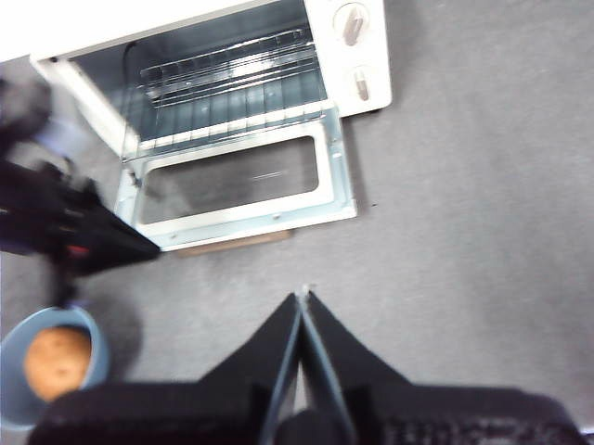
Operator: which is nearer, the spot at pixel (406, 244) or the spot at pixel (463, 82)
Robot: spot at pixel (406, 244)
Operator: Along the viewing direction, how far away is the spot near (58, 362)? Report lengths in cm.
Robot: 40.2
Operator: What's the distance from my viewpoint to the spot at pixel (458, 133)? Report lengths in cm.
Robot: 51.2
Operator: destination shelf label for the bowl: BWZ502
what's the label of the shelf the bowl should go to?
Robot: the bowl should go to the shelf labelled BWZ502.
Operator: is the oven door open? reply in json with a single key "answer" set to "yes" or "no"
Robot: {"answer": "yes"}
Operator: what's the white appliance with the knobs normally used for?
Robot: it's normally used for toasting, baking or heating up food.
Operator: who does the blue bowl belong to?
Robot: i can't tell who owns the bowl from a photo.
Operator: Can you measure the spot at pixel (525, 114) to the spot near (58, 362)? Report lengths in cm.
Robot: 57.6
